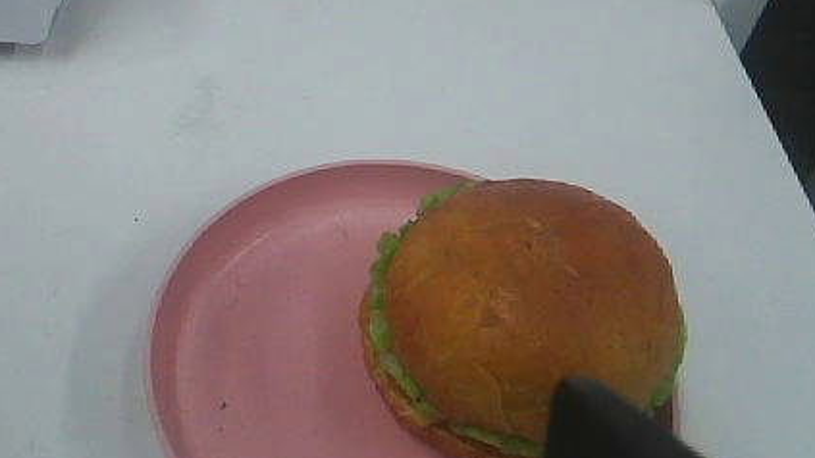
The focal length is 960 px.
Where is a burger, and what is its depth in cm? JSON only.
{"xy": [523, 312], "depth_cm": 31.0}
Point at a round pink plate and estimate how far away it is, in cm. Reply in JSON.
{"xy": [255, 380], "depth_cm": 38.9}
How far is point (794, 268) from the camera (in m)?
0.45
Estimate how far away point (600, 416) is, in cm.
11.6
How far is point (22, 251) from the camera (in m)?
0.44
